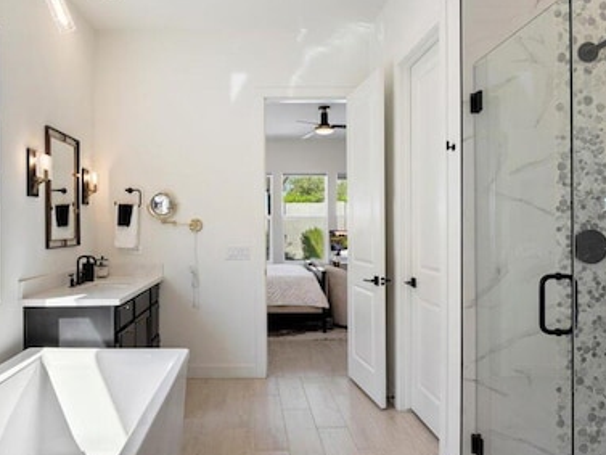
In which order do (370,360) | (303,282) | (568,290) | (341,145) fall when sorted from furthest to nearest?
(341,145) > (303,282) > (370,360) > (568,290)

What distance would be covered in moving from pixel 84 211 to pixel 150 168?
0.67 metres

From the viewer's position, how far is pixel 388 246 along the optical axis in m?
3.71

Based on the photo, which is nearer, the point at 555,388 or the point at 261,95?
the point at 555,388

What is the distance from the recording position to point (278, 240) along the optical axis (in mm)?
8584

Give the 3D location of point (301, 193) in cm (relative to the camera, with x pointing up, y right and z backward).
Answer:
(62, -6, -877)

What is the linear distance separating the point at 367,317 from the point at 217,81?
2.31m

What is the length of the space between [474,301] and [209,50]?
9.62 feet

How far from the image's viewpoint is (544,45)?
238 centimetres

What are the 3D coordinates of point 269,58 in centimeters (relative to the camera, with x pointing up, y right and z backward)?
(144, -30, -405)

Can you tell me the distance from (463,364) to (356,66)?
2644 mm

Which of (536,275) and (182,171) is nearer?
(536,275)

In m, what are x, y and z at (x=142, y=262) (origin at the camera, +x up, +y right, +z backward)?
(-0.30, -1.39, -3.94)

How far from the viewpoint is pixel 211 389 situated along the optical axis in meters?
3.69

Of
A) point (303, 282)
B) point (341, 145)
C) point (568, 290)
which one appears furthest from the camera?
point (341, 145)

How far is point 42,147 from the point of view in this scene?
2883 mm

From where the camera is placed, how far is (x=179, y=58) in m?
3.98

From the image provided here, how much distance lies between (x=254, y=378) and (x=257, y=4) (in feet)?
9.82

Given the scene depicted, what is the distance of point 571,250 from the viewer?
2.32 metres

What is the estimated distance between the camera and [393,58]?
11.7ft

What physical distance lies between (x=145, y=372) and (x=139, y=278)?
4.99 ft

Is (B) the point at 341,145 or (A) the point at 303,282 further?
(B) the point at 341,145

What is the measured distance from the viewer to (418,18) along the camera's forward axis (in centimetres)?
306
